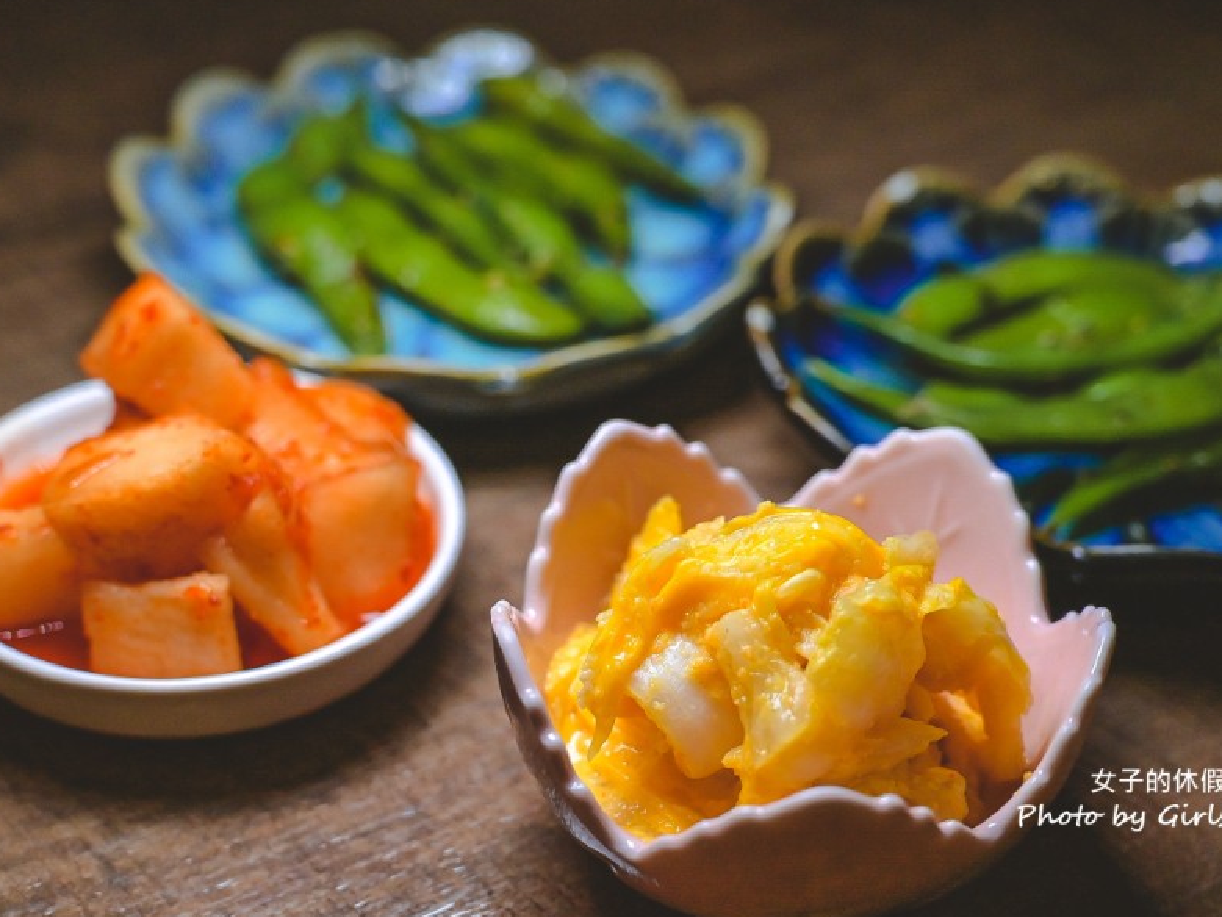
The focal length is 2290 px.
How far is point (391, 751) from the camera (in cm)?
40.8
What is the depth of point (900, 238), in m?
0.514
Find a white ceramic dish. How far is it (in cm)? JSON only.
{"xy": [57, 684], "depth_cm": 38.9}
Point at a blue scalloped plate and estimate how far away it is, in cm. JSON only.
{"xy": [423, 343], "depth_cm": 50.7}
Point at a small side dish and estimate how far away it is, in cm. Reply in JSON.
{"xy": [152, 540], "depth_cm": 38.9}
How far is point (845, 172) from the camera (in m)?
0.589
